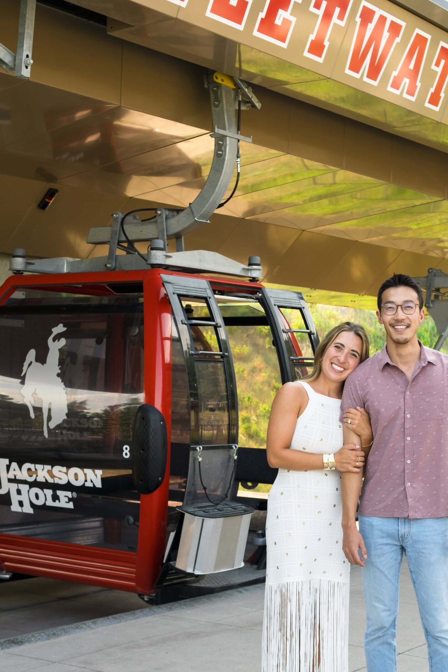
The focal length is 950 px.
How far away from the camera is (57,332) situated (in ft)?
21.5

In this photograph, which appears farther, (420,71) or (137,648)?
(420,71)

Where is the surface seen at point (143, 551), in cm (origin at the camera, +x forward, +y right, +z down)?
(604, -51, 137)

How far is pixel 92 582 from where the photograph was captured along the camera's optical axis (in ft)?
21.3

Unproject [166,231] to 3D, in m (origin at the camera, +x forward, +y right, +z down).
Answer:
(7.19, -0.43, -0.79)

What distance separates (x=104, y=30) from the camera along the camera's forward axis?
6.75 meters

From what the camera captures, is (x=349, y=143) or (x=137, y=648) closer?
(x=137, y=648)

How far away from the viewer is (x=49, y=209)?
355 inches

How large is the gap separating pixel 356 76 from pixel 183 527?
3.87 meters

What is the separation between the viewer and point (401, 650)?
5499 mm

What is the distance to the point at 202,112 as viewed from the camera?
7.61m

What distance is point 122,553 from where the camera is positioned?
20.3ft

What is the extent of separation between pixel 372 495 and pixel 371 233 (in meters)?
9.06

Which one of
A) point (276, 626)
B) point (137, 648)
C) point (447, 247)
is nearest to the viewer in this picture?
point (276, 626)

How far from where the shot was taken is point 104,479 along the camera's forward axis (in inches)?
244

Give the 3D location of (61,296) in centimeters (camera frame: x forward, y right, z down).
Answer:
(678, -116, -28)

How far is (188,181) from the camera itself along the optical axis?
9236mm

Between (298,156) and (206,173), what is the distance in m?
0.89

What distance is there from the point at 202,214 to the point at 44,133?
1462 mm

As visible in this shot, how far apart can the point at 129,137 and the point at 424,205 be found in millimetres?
4607

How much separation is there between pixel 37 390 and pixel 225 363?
51.9 inches

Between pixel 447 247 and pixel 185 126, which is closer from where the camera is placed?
pixel 185 126

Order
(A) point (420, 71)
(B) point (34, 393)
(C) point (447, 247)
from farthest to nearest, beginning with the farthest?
(C) point (447, 247)
(A) point (420, 71)
(B) point (34, 393)
